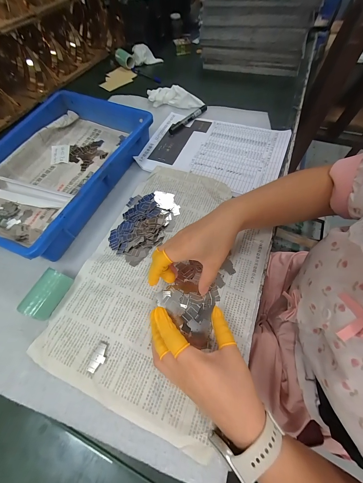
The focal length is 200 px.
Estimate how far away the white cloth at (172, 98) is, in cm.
53.9
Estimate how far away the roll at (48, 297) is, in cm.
28.5
